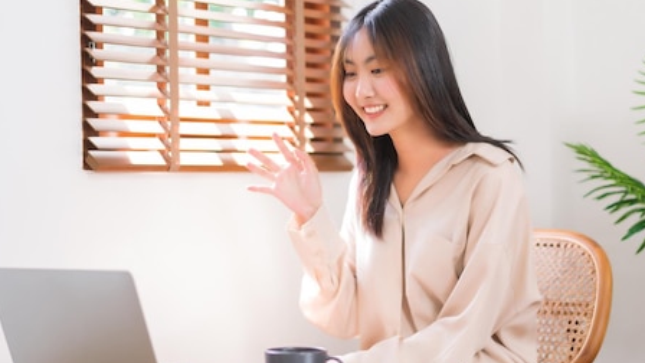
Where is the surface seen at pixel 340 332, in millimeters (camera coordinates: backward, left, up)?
(-2548, -38, -320)

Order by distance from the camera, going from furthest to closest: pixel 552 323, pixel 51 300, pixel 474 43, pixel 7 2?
pixel 474 43
pixel 552 323
pixel 7 2
pixel 51 300

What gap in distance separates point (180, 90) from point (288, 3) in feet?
1.38

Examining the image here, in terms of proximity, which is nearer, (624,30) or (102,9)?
(102,9)

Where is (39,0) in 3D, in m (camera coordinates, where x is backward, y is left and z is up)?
(-2.37, 0.55, 0.35)

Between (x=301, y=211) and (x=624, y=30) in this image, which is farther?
(x=624, y=30)

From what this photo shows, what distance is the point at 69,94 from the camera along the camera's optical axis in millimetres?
2420

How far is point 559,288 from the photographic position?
9.03 feet

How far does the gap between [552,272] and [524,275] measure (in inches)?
15.8

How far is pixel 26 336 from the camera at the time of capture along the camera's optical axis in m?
1.82

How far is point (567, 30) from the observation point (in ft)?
11.6

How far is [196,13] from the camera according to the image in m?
2.66

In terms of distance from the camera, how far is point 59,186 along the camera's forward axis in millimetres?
2398

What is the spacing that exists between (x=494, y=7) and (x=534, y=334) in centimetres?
126

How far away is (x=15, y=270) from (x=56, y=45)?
722 millimetres

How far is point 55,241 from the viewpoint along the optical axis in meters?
2.39

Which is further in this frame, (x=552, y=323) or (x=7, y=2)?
(x=552, y=323)

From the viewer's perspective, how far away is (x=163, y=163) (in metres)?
2.58

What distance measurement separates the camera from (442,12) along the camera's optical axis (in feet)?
10.7

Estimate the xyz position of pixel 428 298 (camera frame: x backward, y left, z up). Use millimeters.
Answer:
(-2445, -216, -239)

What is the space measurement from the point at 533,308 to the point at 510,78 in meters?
1.13

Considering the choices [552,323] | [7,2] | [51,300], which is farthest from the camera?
[552,323]

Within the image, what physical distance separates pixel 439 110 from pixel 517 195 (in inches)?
9.4
